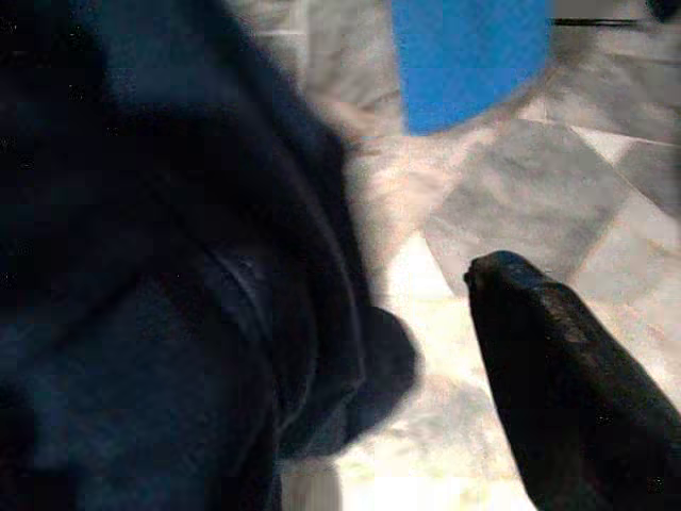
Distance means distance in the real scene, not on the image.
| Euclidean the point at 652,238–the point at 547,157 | 26.1 cm |
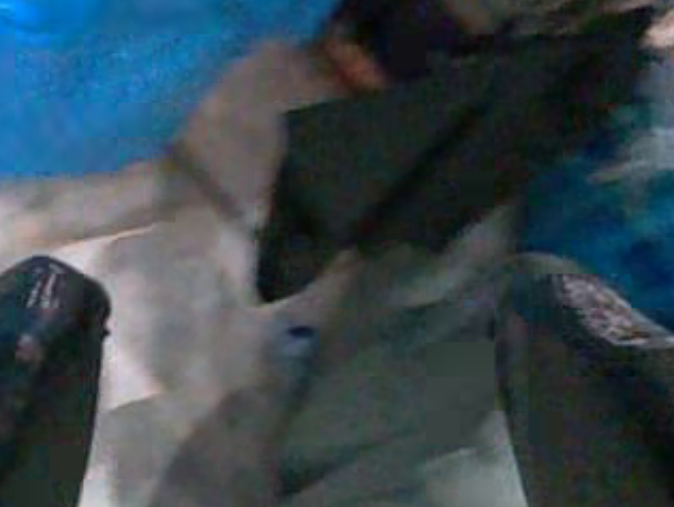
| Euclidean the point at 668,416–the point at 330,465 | 95.5 cm |
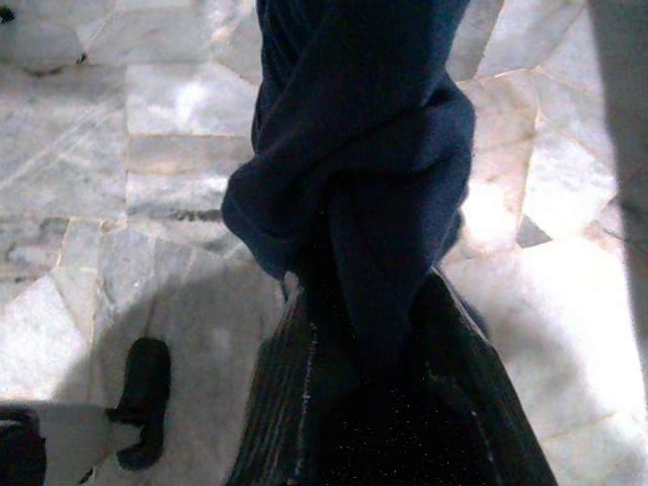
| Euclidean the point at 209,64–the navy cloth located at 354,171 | 82.2 cm |
